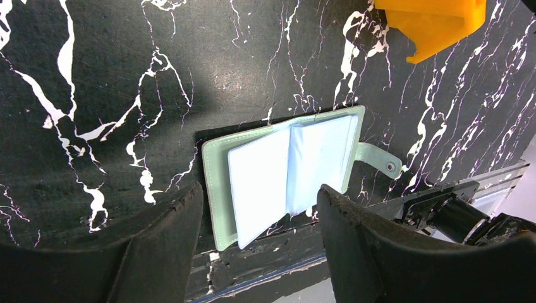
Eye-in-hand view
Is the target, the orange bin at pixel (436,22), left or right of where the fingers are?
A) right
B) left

A)

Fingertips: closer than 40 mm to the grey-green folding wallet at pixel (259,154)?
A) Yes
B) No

B)

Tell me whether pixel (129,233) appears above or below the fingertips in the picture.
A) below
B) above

A)

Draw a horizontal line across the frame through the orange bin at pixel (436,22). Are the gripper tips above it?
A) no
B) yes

A)

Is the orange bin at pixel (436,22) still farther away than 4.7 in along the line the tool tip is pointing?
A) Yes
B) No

B)

